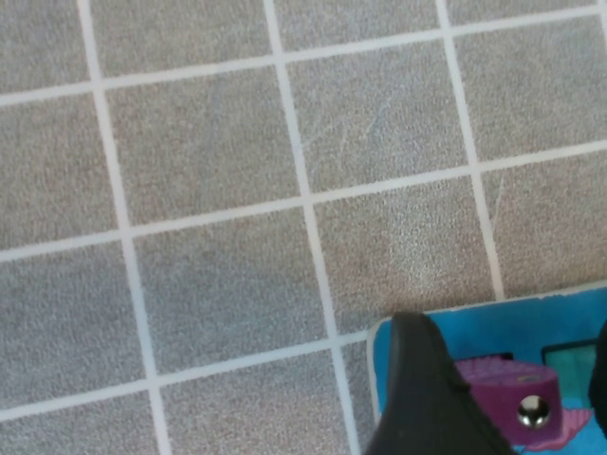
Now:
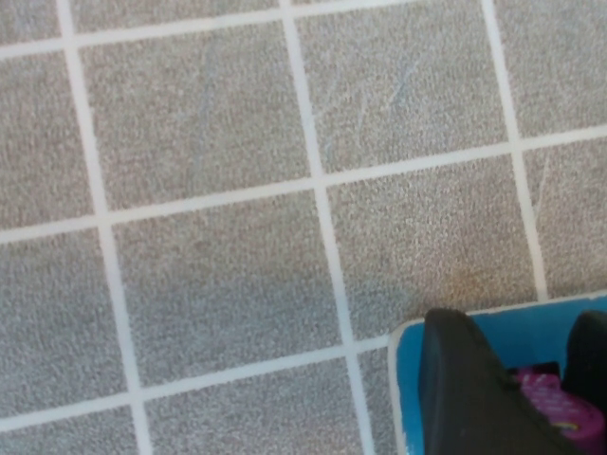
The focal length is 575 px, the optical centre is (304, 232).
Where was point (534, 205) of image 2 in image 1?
[491, 218]
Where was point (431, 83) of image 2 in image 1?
[401, 116]
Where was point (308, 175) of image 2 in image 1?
[298, 195]
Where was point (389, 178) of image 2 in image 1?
[366, 197]
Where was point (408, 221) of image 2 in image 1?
[383, 233]
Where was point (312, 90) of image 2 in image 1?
[301, 123]
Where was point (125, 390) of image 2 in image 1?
[144, 377]
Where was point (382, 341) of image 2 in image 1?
[362, 335]
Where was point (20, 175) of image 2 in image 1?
[56, 197]
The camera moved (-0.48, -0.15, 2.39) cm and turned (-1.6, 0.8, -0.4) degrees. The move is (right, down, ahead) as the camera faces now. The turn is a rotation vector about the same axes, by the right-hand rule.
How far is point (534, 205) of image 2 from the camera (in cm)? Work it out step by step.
In image 1: (491, 218)
Lens distortion: small
Without the rotation = (491, 218) rotated by (1.6, -0.8, 0.4) degrees = (482, 203)
Disparity in x = 482 - 534 = -52 px
Pixels from centre = 482 - 304 = 178 px
Depth = (focal length × move right - pixels from centre × move ahead) / disparity = (575 × (-0.48) - 178 × 2.39) / (-52) = (-276 - 425.42) / (-52) = -701.42 / (-52) = 13.5 cm
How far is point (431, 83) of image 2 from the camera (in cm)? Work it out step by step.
In image 1: (401, 116)
Lens distortion: small
Without the rotation = (401, 116) rotated by (1.6, -0.8, 0.4) degrees = (394, 100)
Disparity in x = 394 - 431 = -37 px
Pixels from centre = 394 - 304 = 90 px
Depth = (focal length × move right - pixels from centre × move ahead) / disparity = (575 × (-0.48) - 90 × 2.39) / (-37) = (-276 - 215.1) / (-37) = -491.1 / (-37) = 13.3 cm
